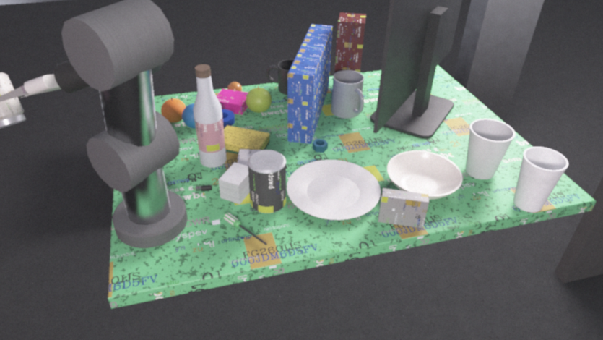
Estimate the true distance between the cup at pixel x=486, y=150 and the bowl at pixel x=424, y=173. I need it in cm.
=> Measured point to point, the cup at pixel x=486, y=150 and the bowl at pixel x=424, y=173 are 13.8 cm apart.
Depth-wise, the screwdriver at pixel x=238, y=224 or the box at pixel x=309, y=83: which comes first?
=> Between the screwdriver at pixel x=238, y=224 and the box at pixel x=309, y=83, the one that comes first in depth is the screwdriver.
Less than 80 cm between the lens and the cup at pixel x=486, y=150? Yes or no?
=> No.
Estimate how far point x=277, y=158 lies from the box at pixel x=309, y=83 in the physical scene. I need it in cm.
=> distance from the box at pixel x=309, y=83 to point x=277, y=158 is roughly 22.9 cm
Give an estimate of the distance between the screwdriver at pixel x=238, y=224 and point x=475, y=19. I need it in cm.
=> The 3D distance between the screwdriver at pixel x=238, y=224 and point x=475, y=19 comes to 204.1 cm.
